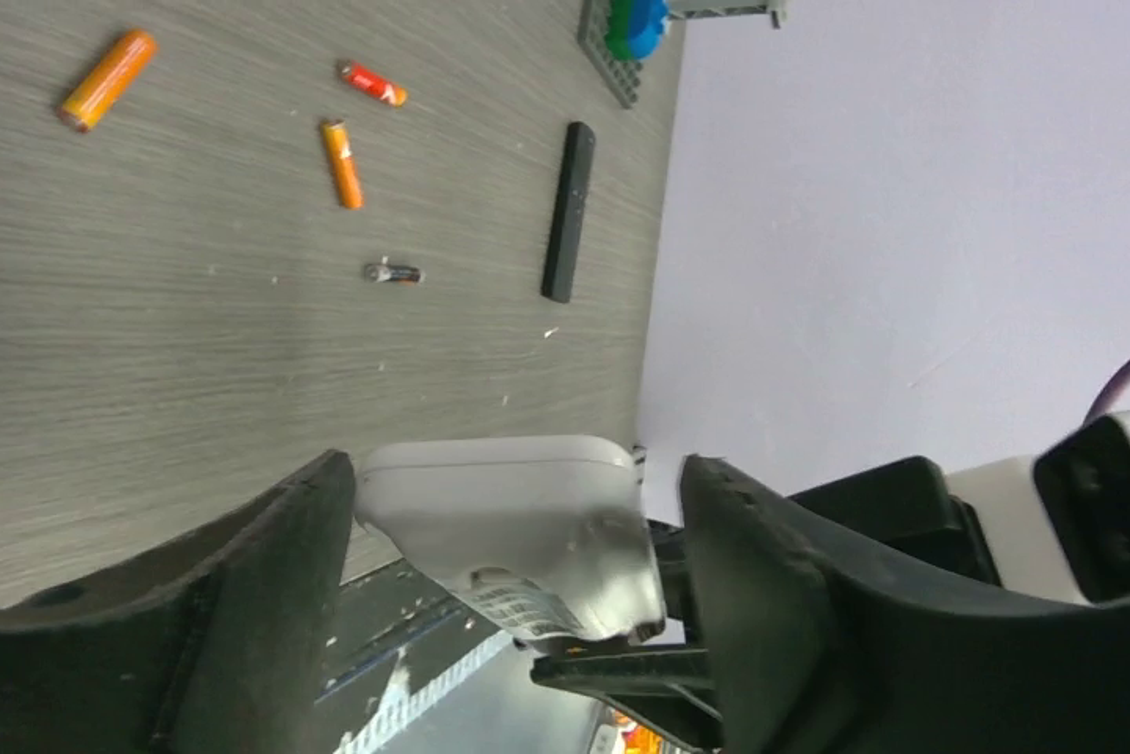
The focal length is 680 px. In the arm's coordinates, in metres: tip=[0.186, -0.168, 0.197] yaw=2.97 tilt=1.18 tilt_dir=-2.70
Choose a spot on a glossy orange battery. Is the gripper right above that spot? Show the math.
Glossy orange battery: pixel (333, 126)
Where the gripper would land: (28, 354)
Gap right in the picture ≈ 0.149 m
Gap up in the picture ≈ 0.079 m
Picture right, in the arm's axes = (cos(yaw), sin(yaw)) = (cos(2.97), sin(2.97)) = (-0.985, 0.171)
Picture up, in the arm's axes = (-sin(yaw), cos(yaw)) = (-0.171, -0.985)
Move = gap right · picture right + gap up · picture up = 0.149 · (-0.985, 0.171) + 0.079 · (-0.171, -0.985) = (-0.160, -0.052) m
Goal = tip + move = (0.186, -0.168) + (-0.160, -0.052) = (0.026, -0.220) m
Length of the move = √((-0.160)² + (-0.052)²) = 0.168 m
Lined up (within 0.02 m)? 0.168 ≥ 0.02, so no
